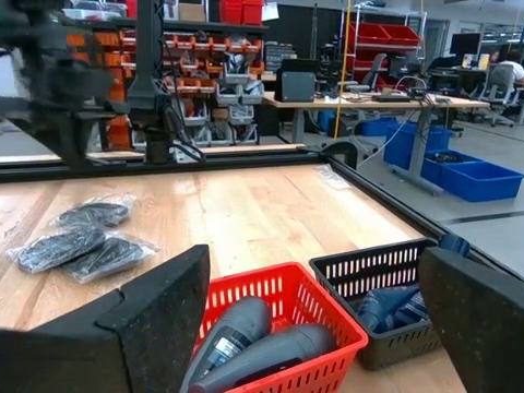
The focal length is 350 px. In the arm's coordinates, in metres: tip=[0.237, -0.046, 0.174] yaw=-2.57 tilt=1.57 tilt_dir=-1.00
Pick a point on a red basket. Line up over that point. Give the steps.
Red basket: pixel (282, 283)
Spot straight below the gripper: below the picture
Gap right in the picture ≈ -0.005 m
Gap up in the picture ≈ 0.180 m
Picture right, in the arm's axes = (cos(yaw), sin(yaw)) = (cos(-2.57), sin(-2.57)) = (-0.841, -0.541)
Picture up, in the arm's axes = (-sin(yaw), cos(yaw)) = (0.541, -0.841)
Move = gap right × picture right + gap up × picture up = -0.005 × (-0.841, -0.541) + 0.180 × (0.541, -0.841) = (0.102, -0.149) m
Goal = tip + move = (0.237, -0.046) + (0.102, -0.149) = (0.339, -0.195) m
Length of the move = √(0.102² + (-0.149)²) = 0.181 m
Lined up already (within 0.02 m)? 0.181 ≥ 0.02, so no
